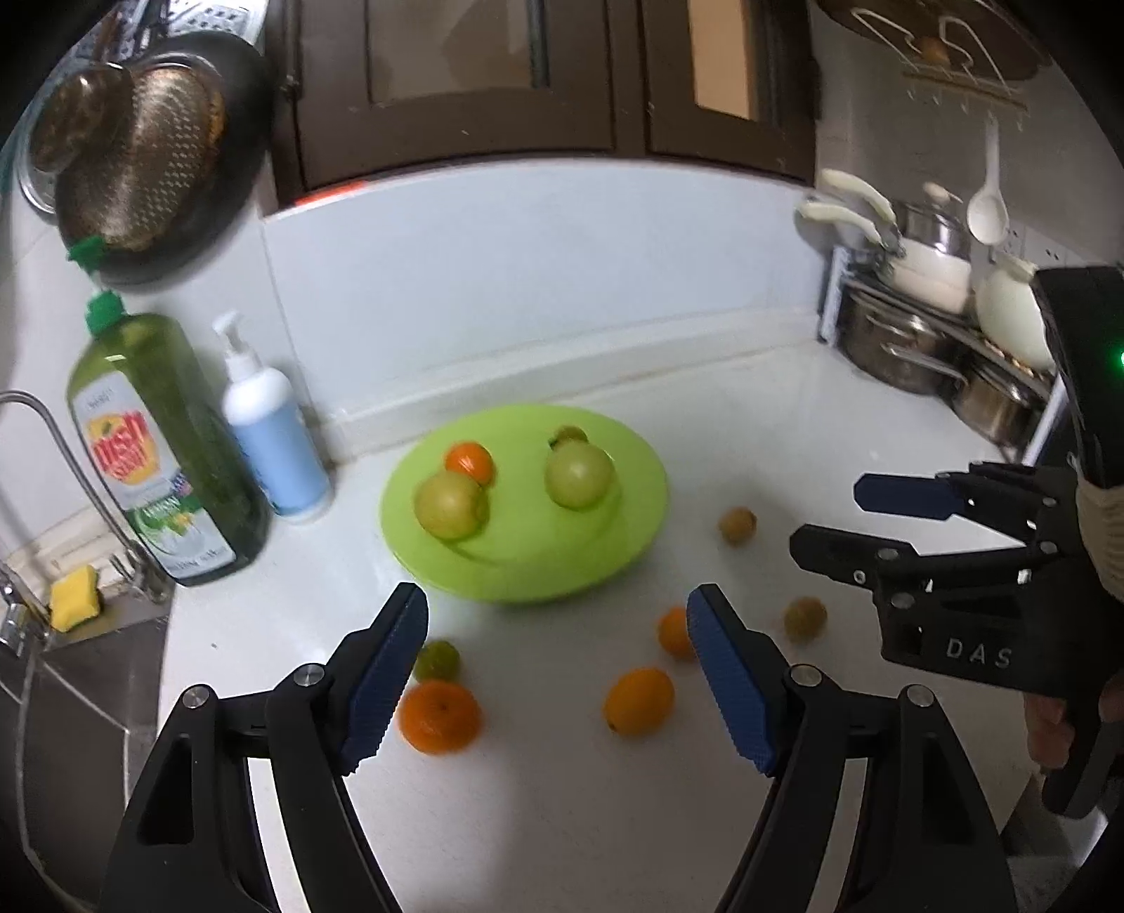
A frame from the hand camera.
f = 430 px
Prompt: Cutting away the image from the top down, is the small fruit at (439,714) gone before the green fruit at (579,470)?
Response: no

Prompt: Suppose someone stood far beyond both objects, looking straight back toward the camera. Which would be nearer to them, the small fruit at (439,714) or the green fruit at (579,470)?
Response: the green fruit

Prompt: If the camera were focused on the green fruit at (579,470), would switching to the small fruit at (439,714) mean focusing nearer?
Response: yes

